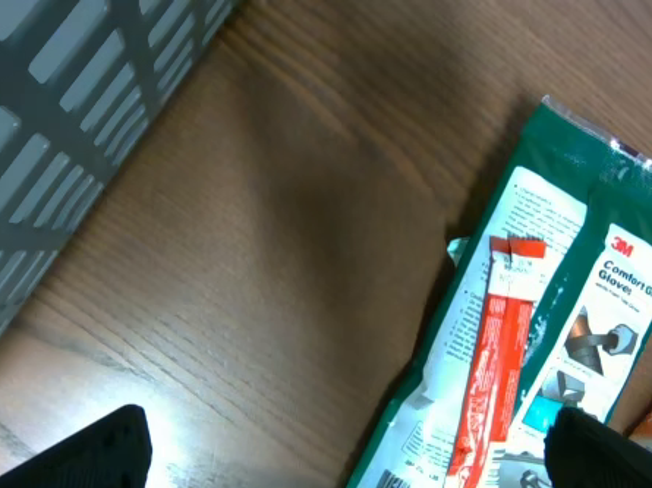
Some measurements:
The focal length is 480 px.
How far in front of the end effector tip, along its axis, is the package at (586,198) (centimetres)? Roughly is fine. Don't use digits.
Nineteen centimetres
Sideways move to line up with the package at (586,198), please. Give it in centimetres. Roughly is fine. Don't use digits.
Fourteen centimetres right
